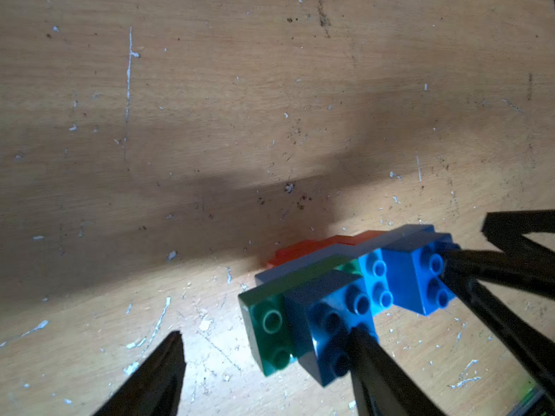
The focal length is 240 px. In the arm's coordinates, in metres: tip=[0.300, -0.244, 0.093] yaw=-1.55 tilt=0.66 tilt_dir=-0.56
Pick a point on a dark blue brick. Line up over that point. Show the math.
Dark blue brick: at (329, 319)
Spot straight below the gripper: (260, 341)
Offset right in the image ~ 0.019 m
Offset up in the image ~ 0.011 m
Image right, in the arm's axes = (cos(yaw), sin(yaw)) = (cos(-1.55), sin(-1.55)) = (0.021, -1.000)
Image up, in the arm's axes = (-sin(yaw), cos(yaw)) = (1.000, 0.021)
Move = offset right * image right + offset up * image up = 0.019 * (0.021, -1.000) + 0.011 * (1.000, 0.021) = (0.011, -0.019) m
Goal = tip + move = (0.300, -0.244) + (0.011, -0.019) = (0.311, -0.263) m
Distance to move = sqrt(0.011**2 + (-0.019)**2) = 0.022 m
Lined up already (within 0.02 m)? 0.022 >= 0.02, so no
